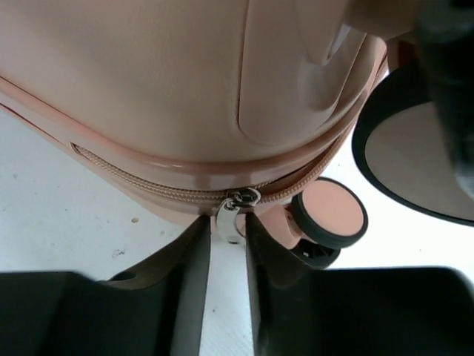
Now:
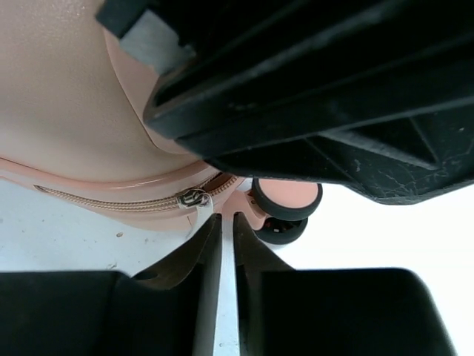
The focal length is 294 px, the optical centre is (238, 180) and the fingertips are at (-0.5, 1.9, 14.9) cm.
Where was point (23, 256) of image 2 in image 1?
[28, 219]
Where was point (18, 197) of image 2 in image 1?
[39, 156]
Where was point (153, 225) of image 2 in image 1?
[176, 217]
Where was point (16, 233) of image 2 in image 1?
[27, 193]
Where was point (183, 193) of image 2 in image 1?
[234, 191]
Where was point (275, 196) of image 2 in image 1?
[317, 216]
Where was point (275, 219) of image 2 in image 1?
[309, 242]
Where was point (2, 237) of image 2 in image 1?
[12, 194]
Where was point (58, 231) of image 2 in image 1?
[72, 202]
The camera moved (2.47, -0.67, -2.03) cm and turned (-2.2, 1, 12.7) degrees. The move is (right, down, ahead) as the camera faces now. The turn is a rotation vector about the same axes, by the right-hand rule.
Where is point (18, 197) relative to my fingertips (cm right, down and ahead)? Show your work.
In image 1: (39, 156)
Lens distortion: small
Without the rotation = (39, 156) rotated by (2.2, -1, -12.7) degrees = (30, 190)
Shift in x = 30 − 18 = 12 px
Pixels from centre = 30 − 238 = -208 px
Depth = (focal length × move right − pixels from centre × move ahead) ÷ shift = (294 × 2.47 − (-208) × (-2.03)) ÷ 12 = (726.18 − 422.24) ÷ 12 = 303.94 ÷ 12 = 25.3 cm
Right of the camera ≈ -19.2 cm
Down from the camera ≈ 1.5 cm
From the fingertips = (right, down, depth) − fingertips = (-19.2, 1.5, 25.3) − (-0.5, 1.9, 14.9) = (-18.7, -0.4, 10.4) cm
Would closing now pinch that exact spot? no
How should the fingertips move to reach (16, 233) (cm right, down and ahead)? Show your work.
In image 1: (27, 193)
Lens distortion: small, but the shift is too small to rely on once the turn is undone
Estimated depth ≈ 25.0 cm
Right of the camera ≈ -19.2 cm
Down from the camera ≈ 4.6 cm
From the fingertips = (right, down, depth) − fingertips = (-19.2, 4.6, 25.0) − (-0.5, 1.9, 14.9) = (-18.7, 2.7, 10.1) cm
Would closing now pinch that exact spot? no
